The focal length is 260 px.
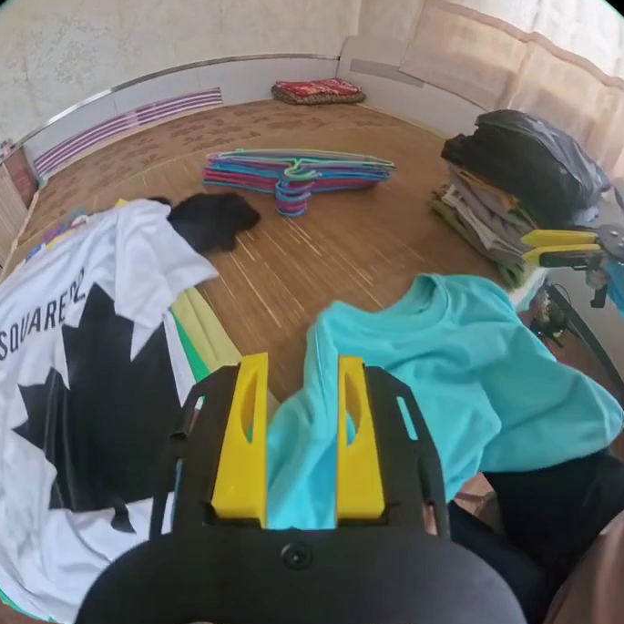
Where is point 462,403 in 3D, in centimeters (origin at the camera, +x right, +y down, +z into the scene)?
(21.5, 12.2, 31.2)

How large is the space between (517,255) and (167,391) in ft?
2.43

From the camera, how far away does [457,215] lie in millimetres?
614

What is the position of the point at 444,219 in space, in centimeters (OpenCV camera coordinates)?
(36.8, -26.9, 65.7)

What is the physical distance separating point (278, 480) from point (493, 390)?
1.129 ft

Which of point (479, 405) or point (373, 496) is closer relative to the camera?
point (373, 496)

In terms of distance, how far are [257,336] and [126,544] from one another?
13.04 inches

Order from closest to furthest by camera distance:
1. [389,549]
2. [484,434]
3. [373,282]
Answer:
1. [389,549]
2. [484,434]
3. [373,282]

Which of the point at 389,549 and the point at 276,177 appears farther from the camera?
the point at 276,177

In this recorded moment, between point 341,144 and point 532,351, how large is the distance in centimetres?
104.1

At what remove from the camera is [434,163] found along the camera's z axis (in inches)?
38.40

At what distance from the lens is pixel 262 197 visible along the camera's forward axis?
64.3 cm

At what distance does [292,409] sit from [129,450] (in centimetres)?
19.0

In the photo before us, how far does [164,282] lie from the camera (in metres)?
0.34

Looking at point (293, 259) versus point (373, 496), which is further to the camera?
point (293, 259)

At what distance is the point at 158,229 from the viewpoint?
0.40 metres

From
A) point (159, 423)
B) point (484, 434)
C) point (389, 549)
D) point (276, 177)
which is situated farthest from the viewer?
point (276, 177)

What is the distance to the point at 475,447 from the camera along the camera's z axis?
0.27 meters

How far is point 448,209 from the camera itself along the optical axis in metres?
0.63

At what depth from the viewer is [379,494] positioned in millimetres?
57

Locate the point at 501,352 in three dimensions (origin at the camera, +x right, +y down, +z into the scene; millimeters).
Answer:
(312, 54, 353)

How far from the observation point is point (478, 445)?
267mm

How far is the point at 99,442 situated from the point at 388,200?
806 millimetres
